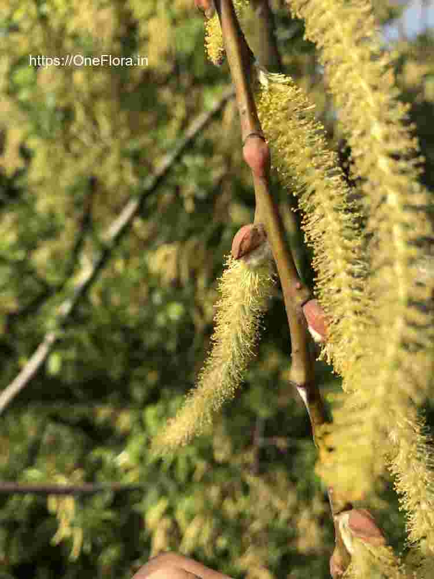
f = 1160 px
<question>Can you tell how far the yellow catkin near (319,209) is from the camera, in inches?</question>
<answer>7 in</answer>
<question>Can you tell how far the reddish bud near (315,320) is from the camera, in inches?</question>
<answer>7 in</answer>
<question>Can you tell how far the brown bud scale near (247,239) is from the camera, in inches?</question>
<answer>8 in</answer>
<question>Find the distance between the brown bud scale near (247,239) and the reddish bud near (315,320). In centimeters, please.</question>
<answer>2 cm</answer>
